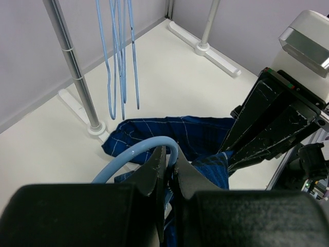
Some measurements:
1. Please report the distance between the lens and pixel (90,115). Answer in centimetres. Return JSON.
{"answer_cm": 52.8}
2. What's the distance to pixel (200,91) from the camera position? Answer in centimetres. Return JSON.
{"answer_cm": 73.5}
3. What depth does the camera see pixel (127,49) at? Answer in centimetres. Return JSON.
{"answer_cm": 79.4}
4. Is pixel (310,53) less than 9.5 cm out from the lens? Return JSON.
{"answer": false}
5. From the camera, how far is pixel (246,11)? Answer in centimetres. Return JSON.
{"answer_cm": 69.9}
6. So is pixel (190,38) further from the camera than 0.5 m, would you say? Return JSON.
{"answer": true}
